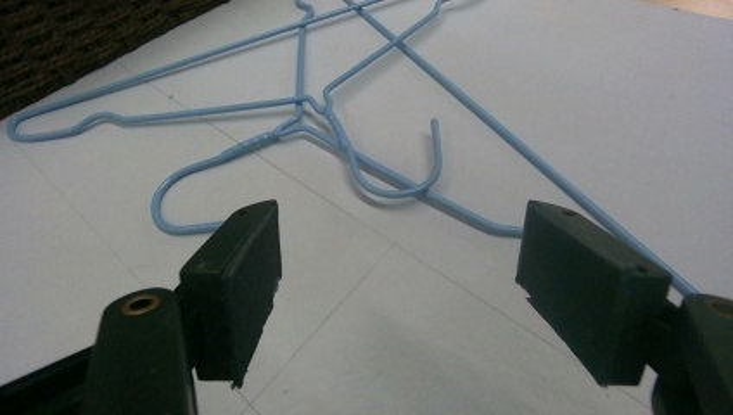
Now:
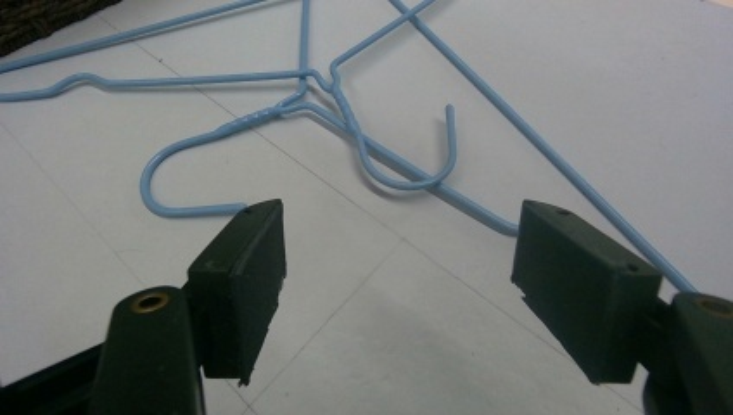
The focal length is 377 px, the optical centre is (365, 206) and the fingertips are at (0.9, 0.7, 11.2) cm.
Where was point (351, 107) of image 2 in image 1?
[343, 126]
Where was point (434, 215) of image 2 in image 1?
[423, 220]
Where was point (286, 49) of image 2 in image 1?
[284, 79]
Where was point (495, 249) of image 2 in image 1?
[484, 250]
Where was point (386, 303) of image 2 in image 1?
[379, 304]
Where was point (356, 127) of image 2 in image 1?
[348, 143]
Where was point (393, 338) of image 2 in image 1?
[386, 336]
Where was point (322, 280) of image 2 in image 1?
[317, 285]
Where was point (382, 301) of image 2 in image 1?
[376, 302]
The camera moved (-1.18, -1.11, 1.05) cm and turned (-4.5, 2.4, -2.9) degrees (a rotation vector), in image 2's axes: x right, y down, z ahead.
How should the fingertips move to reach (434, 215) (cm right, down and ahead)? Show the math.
Match in image 1: (423, 220)
Lens distortion: small
Corrected for the turn = (423, 220) rotated by (4.5, -2.4, 2.9) degrees = (407, 193)
Disparity in x = 407 − 434 = -27 px
Pixels from centre = 407 − 365 = 42 px
Depth = (focal length × move right − pixels from centre × move ahead) ÷ disparity = (377 × (-1.18) − 42 × 1.05) ÷ (-27) = (-444.86 − 44.1) ÷ (-27) = -488.96 ÷ (-27) = 18.1 cm
Right of the camera = (x − centre x) × depth ÷ focal length = (434 − 365) × 18.1 ÷ 377 = 3.3 cm
Down from the camera = (y − centre y) × depth ÷ focal length = (215 − 206) × 18.1 ÷ 377 = 0.4 cm
From the fingertips = (right, down, depth) − fingertips = (3.3, 0.4, 18.1) − (0.9, 0.7, 11.2) = (2.4, -0.3, 6.9) cm
If I closed now, would that point be between the fingertips? no
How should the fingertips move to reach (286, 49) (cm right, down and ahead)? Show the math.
Match in image 1: (284, 79)
Lens distortion: small
Corrected for the turn = (284, 79) rotated by (4.5, -2.4, 2.9) degrees = (272, 39)
Disparity in x = 272 − 286 = -14 px
Pixels from centre = 272 − 365 = -93 px
Depth = (focal length × move right − pixels from centre × move ahead) ÷ disparity = (377 × (-1.18) − (-93) × 1.05) ÷ (-14) = (-444.86 − (-97.65)) ÷ (-14) = -347.21 ÷ (-14) = 24.8 cm
Right of the camera = (x − centre x) × depth ÷ focal length = (286 − 365) × 24.8 ÷ 377 = -5.2 cm
Down from the camera = (y − centre y) × depth ÷ focal length = (49 − 206) × 24.8 ÷ 377 = -10.3 cm
From the fingertips = (right, down, depth) − fingertips = (-5.2, -10.3, 24.8) − (0.9, 0.7, 11.2) = (-6.1, -11.0, 13.6) cm
If I closed now, would that point be between the fingertips? no
